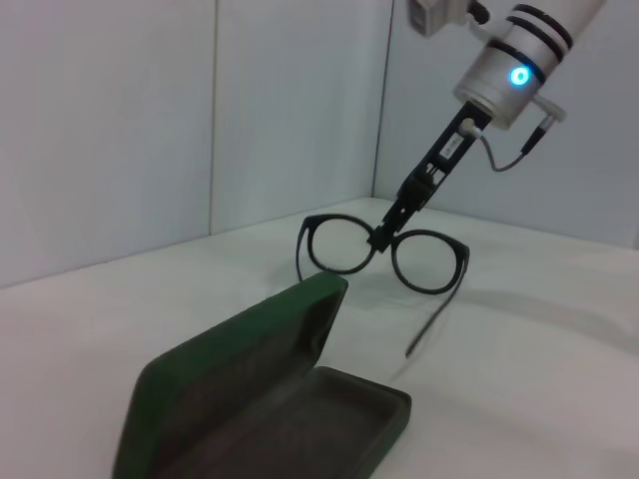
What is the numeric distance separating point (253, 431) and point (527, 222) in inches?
26.21

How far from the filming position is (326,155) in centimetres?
84.8

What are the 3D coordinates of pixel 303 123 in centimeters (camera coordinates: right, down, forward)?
(-1.3, -15.4, 78.0)

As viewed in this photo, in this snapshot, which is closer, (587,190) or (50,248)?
(50,248)

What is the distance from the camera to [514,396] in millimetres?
396

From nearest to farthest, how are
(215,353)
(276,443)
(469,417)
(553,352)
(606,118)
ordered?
(215,353) < (276,443) < (469,417) < (553,352) < (606,118)

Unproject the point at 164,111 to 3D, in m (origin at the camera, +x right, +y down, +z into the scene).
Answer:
(-0.141, -0.125, 0.581)

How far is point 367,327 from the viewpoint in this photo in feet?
1.577

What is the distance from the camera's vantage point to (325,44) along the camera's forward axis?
785 mm

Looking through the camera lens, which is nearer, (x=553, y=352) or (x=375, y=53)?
(x=553, y=352)

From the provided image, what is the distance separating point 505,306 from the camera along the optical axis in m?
0.557

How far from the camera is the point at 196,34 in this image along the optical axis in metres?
0.593

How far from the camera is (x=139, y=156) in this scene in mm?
567

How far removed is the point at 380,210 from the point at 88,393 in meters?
0.605

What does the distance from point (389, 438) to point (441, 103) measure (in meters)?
0.676

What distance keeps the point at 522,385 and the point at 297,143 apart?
459 mm

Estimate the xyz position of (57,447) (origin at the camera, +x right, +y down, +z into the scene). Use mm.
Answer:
(-128, 103, 307)

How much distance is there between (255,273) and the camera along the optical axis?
57.7 centimetres

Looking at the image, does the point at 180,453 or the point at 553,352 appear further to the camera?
the point at 553,352

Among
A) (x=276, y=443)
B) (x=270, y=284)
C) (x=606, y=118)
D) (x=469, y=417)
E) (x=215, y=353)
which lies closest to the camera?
(x=215, y=353)

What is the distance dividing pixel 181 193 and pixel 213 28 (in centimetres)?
16.8

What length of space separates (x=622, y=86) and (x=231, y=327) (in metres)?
0.712

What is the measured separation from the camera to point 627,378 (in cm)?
43.7
